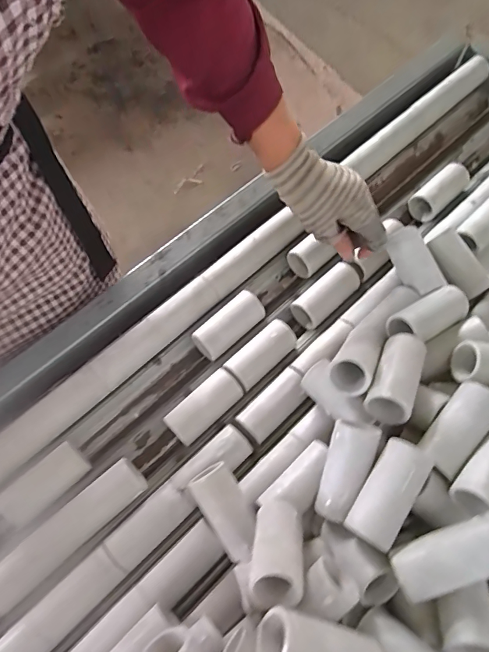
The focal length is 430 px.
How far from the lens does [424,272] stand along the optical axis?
488mm

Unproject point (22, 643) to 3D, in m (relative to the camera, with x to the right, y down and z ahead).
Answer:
(-0.194, 0.277, 0.356)

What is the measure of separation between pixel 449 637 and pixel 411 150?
1.905 feet

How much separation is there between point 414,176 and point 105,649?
0.647 metres

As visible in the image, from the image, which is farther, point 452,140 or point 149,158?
point 149,158

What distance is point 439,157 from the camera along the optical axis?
63.5 cm

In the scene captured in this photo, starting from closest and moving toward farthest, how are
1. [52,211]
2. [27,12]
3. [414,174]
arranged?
1. [27,12]
2. [52,211]
3. [414,174]

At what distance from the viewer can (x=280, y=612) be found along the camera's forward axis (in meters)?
0.282

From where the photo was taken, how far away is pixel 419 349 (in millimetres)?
415

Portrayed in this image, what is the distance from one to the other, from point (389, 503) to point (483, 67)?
651 millimetres

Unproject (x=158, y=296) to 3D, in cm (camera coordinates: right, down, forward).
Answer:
(-10.5, -3.4, 53.7)

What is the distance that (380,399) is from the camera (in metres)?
0.384

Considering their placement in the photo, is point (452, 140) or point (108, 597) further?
point (452, 140)

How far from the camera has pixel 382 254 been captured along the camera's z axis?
1.745 ft

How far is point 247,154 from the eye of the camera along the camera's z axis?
138.7 cm

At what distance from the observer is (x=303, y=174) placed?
0.455 meters

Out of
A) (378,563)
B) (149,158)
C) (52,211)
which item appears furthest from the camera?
(149,158)

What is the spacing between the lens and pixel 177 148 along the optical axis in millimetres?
1480

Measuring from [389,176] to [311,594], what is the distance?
0.543 m

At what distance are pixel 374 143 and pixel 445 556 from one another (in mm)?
512

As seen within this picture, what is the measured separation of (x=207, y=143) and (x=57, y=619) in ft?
4.532

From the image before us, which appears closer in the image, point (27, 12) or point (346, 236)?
point (27, 12)

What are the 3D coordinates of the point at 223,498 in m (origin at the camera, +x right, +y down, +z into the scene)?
(-0.019, 0.159, 0.387)
